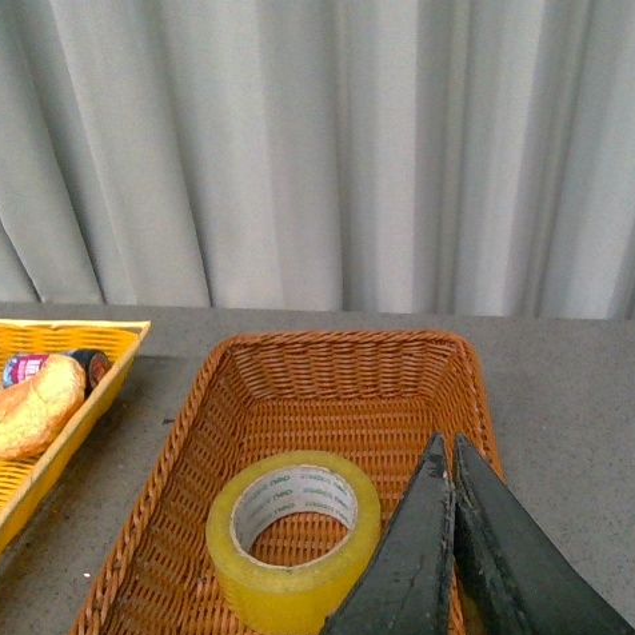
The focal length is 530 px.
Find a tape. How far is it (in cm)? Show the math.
Location: (280, 600)
Edge pixels: (233, 610), (345, 459)
Size in pixels = sqrt((345 - 233)^2 + (610 - 459)^2) = 188 px
Actual size: about 11.5 cm
Distance from the camera = focal length * actual size / size in pixels = 530 * 11.5 / 188 = 32.4 cm
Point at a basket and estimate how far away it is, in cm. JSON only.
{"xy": [364, 396], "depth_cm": 51.3}
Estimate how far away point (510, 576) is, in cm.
6.6
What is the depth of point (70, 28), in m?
0.494
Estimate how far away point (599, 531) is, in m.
0.400
